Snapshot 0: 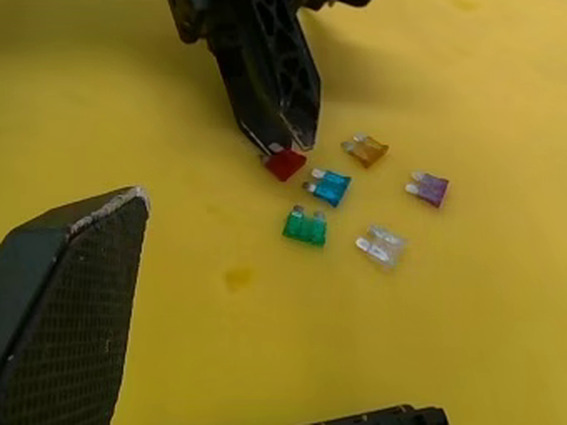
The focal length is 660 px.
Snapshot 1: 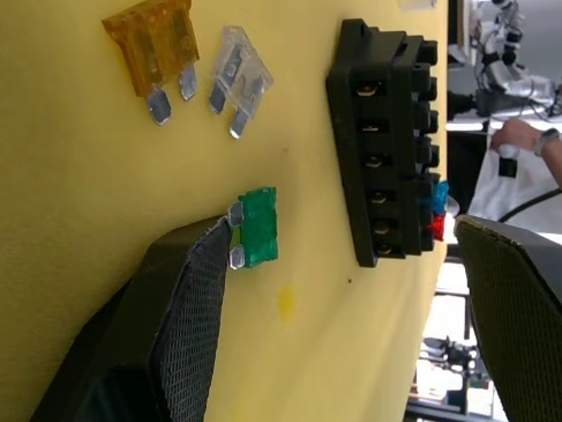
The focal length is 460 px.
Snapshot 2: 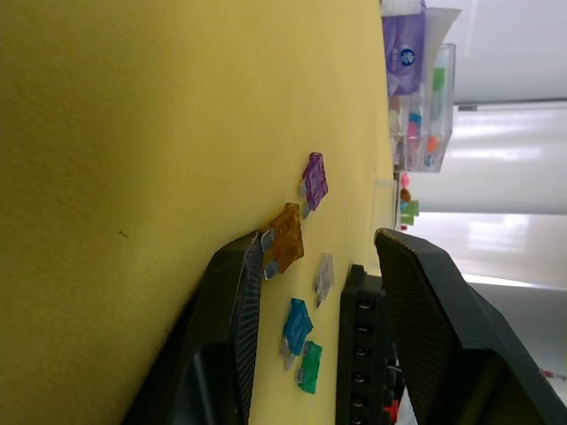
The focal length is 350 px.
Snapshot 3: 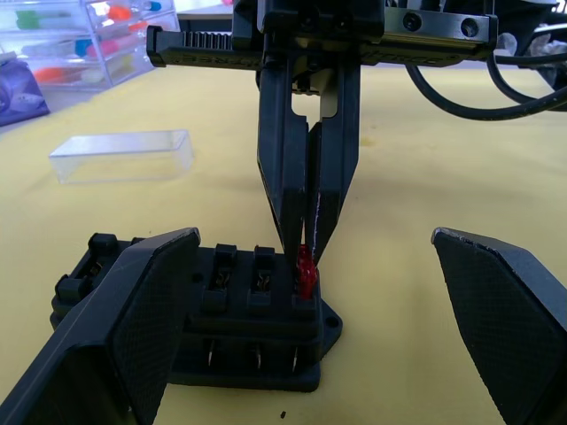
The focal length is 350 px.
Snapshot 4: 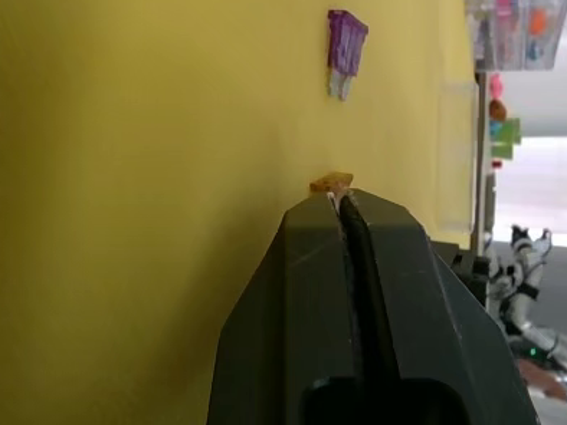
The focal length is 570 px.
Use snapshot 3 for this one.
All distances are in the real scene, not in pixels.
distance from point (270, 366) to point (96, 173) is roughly 21 centimetres
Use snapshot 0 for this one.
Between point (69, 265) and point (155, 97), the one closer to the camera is point (69, 265).
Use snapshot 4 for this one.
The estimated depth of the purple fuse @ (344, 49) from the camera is 14 centimetres.
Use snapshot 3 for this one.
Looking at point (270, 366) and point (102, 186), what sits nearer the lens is point (270, 366).
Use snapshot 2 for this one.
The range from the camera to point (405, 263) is 8 centimetres.
